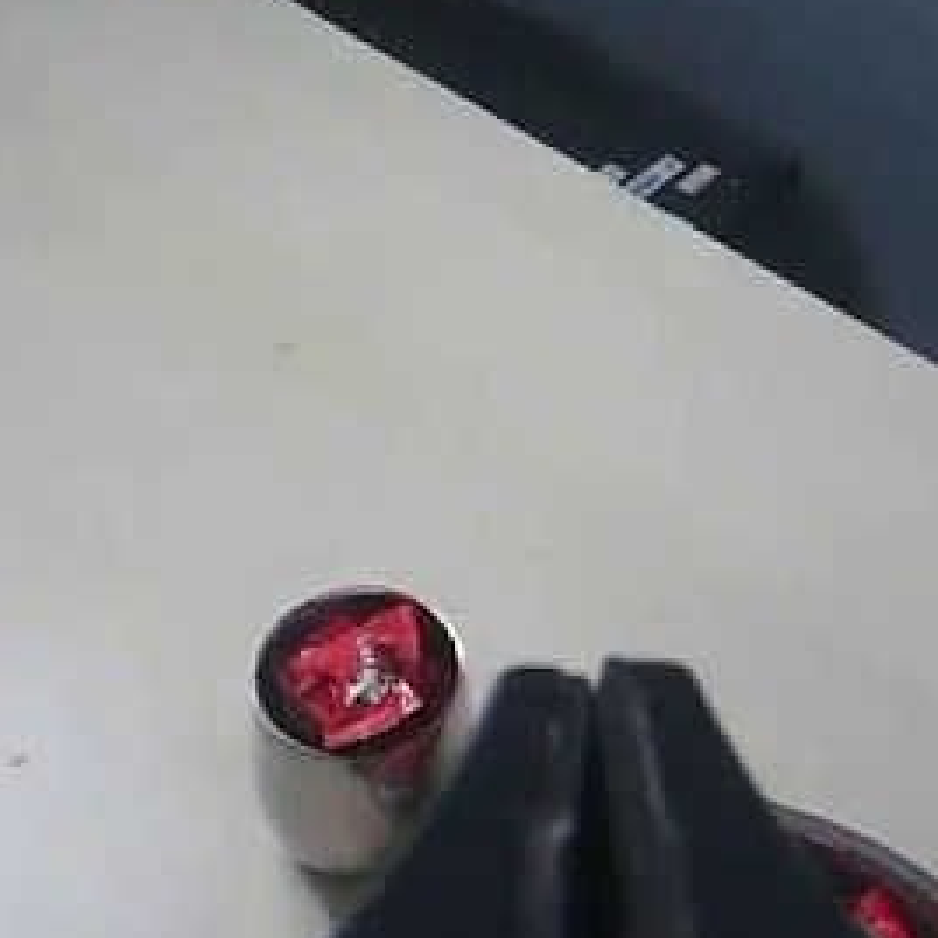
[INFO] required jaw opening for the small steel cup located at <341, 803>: 6.0 centimetres
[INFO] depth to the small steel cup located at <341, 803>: 52.7 centimetres
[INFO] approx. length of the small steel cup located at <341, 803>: 8.6 centimetres
